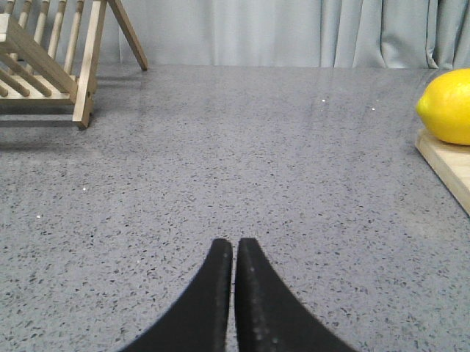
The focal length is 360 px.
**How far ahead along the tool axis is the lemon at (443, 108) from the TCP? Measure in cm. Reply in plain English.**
In the pointing direction, the distance still to close between the jaws and the lemon at (443, 108) is 19.2 centimetres.

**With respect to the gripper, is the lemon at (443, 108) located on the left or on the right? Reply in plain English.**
Compared with the jaws, the lemon at (443, 108) is off to the right.

